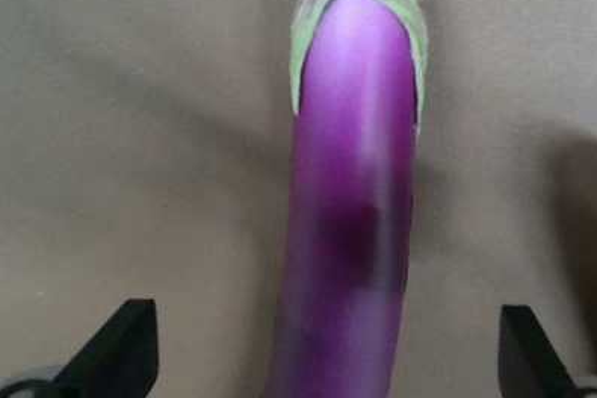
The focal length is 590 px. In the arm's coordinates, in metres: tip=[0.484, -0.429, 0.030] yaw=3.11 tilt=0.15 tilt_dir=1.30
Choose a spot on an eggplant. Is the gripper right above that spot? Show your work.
Eggplant: at (349, 230)
Going straight down, the gripper lands at: (329, 338)
Gap right in the image ≈ 0.007 m
Gap up in the image ≈ 0.037 m
Image right, in the arm's axes = (cos(yaw), sin(yaw)) = (cos(3.11), sin(3.11)) = (-1.000, 0.032)
Image up, in the arm's axes = (-sin(yaw), cos(yaw)) = (-0.032, -1.000)
Move = gap right * image right + gap up * image up = 0.007 * (-1.000, 0.032) + 0.037 * (-0.032, -1.000) = (-0.008, -0.037) m
Target = tip + move = (0.484, -0.429) + (-0.008, -0.037) = (0.476, -0.466) m
Length of the move = sqrt((-0.008)^2 + (-0.037)^2) = 0.038 m
Lined up (within 0.02 m)? 0.038 >= 0.02, so no
